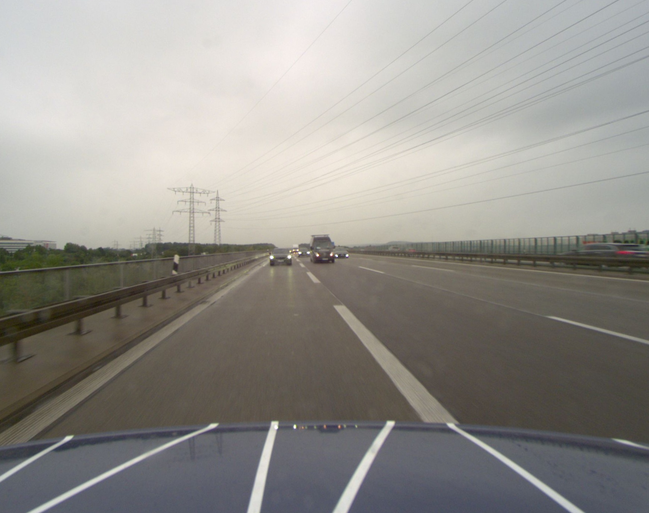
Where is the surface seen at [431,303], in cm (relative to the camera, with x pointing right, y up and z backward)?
(297, -134, -1049)

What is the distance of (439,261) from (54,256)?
4306 cm

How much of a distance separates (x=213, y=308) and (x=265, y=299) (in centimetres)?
186

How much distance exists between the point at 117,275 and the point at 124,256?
52.3m

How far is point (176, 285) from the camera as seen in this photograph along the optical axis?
30.7 ft

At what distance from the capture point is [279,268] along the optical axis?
2739cm

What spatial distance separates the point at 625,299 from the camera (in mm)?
11313

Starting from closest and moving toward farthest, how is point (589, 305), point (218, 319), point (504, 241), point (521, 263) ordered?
point (218, 319) → point (589, 305) → point (521, 263) → point (504, 241)

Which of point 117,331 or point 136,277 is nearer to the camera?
point 117,331

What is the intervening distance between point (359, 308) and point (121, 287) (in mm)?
6435

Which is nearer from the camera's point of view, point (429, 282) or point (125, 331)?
point (125, 331)

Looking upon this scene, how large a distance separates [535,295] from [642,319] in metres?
3.64

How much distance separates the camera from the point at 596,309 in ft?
31.4

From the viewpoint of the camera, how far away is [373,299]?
1130 centimetres

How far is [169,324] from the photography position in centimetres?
706

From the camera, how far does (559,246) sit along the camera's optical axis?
47900 mm

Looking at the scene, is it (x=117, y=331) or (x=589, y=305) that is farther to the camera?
(x=589, y=305)

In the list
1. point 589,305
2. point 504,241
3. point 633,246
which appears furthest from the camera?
point 504,241

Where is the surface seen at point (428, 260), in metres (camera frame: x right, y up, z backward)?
(9.45, -0.38, -34.27)

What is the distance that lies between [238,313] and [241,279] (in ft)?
29.4

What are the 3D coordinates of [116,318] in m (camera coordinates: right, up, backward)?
(-4.23, -1.27, -6.39)

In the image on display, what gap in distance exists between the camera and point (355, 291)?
43.8 feet

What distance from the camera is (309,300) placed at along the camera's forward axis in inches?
437
